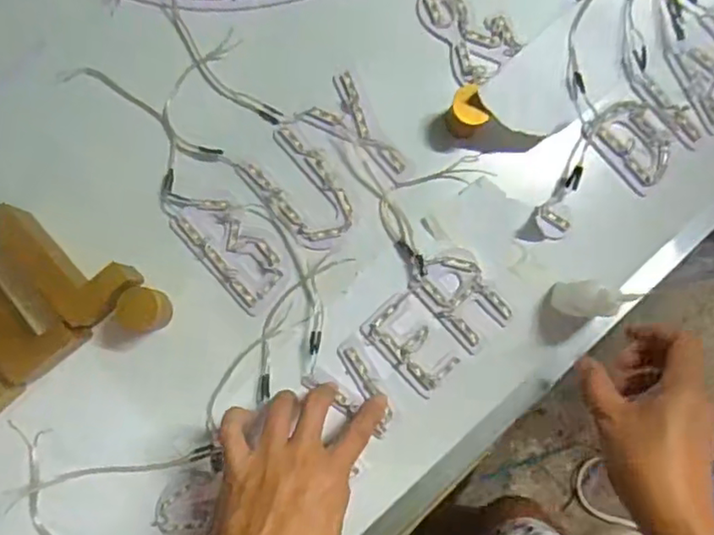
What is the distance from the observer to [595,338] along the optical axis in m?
0.523

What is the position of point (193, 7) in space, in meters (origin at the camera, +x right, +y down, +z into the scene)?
(-0.140, -0.222, 0.531)

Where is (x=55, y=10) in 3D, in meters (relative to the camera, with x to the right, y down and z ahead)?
(-0.257, -0.219, 0.530)

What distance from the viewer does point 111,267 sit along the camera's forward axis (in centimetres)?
48.3

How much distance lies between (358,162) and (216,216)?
5.03 inches

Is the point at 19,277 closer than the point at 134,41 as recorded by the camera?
Yes

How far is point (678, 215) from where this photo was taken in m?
0.537

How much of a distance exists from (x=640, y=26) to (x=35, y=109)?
1.716 feet

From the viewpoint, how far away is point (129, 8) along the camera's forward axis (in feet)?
1.748

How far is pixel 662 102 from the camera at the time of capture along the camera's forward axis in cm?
53.9

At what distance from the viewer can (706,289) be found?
1.322m

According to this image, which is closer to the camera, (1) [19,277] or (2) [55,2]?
(1) [19,277]

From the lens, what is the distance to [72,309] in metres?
0.481

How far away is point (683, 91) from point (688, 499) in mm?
345

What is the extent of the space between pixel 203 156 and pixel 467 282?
0.247 m

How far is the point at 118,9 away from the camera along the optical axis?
533mm

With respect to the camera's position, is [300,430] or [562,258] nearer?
[300,430]

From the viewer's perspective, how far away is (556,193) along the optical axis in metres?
0.532

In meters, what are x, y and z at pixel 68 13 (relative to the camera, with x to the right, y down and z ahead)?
(-0.246, -0.216, 0.528)

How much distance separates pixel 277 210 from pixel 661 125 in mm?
337

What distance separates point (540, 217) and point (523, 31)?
0.162 m
